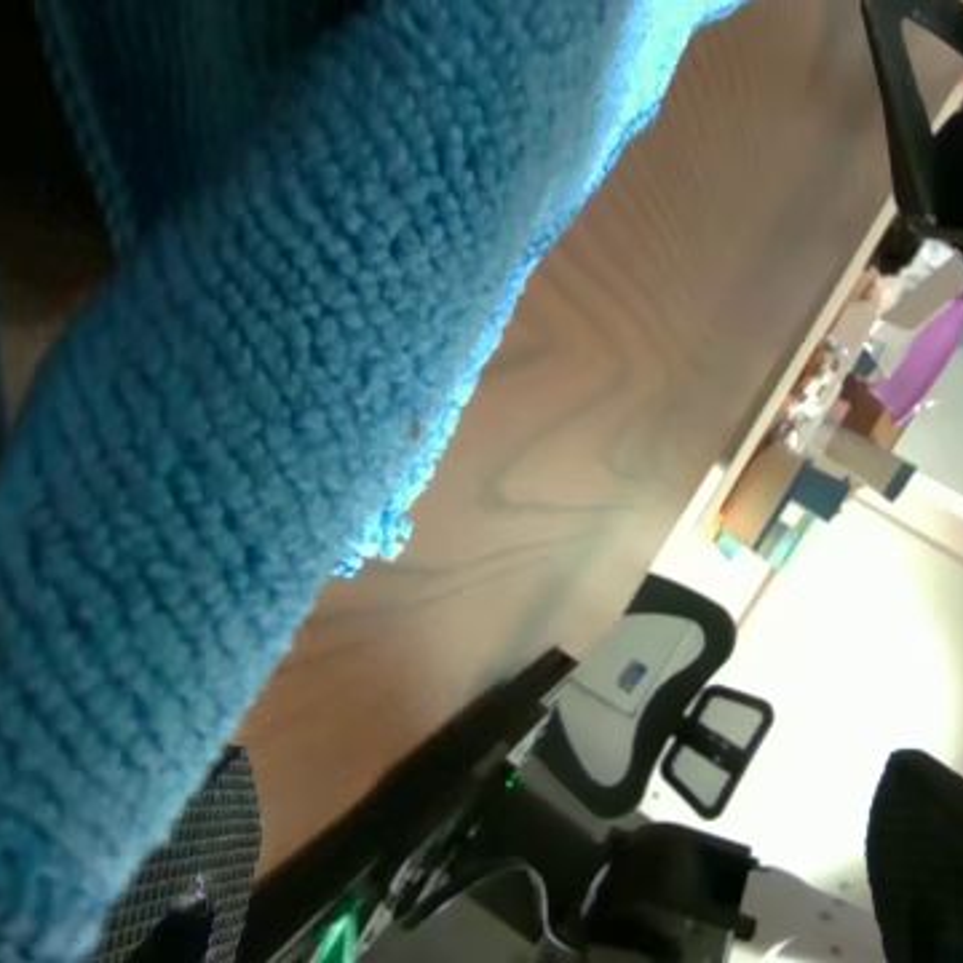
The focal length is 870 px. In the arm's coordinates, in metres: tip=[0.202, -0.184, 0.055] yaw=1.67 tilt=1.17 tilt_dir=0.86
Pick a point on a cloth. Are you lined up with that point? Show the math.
Cloth: pixel (349, 151)
Spot straight below the gripper: (68, 467)
Gap right in the image ≈ 0.026 m
Gap up in the image ≈ 0.054 m
Image right, in the arm's axes = (cos(yaw), sin(yaw)) = (cos(1.67), sin(1.67)) = (-0.099, 0.995)
Image up, in the arm's axes = (-sin(yaw), cos(yaw)) = (-0.995, -0.099)
Move = gap right × image right + gap up × image up = 0.026 × (-0.099, 0.995) + 0.054 × (-0.995, -0.099) = (-0.056, 0.021) m
Goal = tip + move = (0.202, -0.184) + (-0.056, 0.021) = (0.146, -0.163) m
Length of the move = √((-0.056)² + 0.021²) = 0.060 m
Lined up (within 0.02 m)? 0.060 ≥ 0.02, so no
